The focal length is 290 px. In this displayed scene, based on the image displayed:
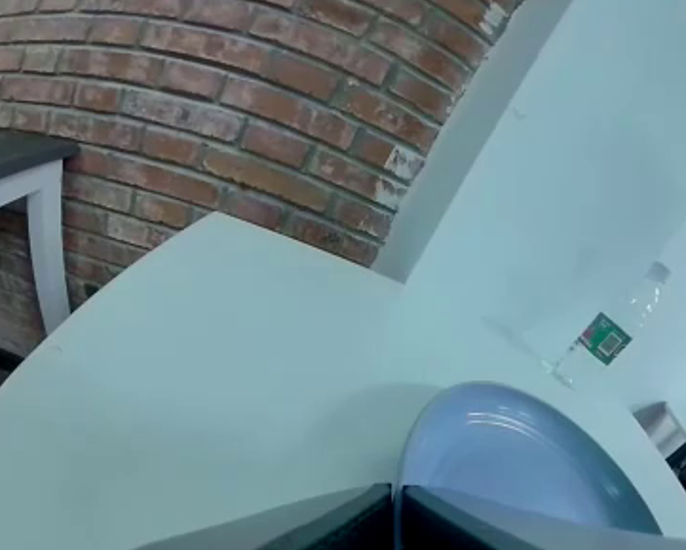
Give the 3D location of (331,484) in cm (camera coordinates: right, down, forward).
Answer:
(-0.9, 9.8, 11.3)

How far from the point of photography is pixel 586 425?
0.258 m

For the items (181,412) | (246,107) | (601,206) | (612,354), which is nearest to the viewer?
(181,412)

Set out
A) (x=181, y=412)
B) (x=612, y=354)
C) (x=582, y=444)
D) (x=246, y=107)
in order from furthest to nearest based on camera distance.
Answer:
(x=246, y=107)
(x=612, y=354)
(x=582, y=444)
(x=181, y=412)

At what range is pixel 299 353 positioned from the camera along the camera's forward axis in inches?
7.54

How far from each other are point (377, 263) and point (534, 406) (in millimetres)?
409

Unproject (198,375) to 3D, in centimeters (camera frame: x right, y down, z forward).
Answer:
(-8.0, 5.0, 14.4)

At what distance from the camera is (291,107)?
1.551 ft

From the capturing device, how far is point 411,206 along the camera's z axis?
48.6cm

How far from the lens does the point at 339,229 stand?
559 mm

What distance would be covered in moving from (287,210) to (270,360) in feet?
1.344

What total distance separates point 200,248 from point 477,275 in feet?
1.124

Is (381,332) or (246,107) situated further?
(246,107)

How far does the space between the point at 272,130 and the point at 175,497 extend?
20.49 inches

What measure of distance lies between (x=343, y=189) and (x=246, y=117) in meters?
0.205

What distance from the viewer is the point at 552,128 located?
0.984 feet

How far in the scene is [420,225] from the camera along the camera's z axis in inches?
16.30

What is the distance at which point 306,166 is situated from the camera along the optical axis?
0.513 m

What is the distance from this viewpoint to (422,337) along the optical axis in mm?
279

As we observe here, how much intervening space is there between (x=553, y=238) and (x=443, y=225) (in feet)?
0.564

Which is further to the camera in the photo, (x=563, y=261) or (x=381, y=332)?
(x=563, y=261)

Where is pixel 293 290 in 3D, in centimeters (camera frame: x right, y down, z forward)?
(-4.5, 1.3, 26.3)
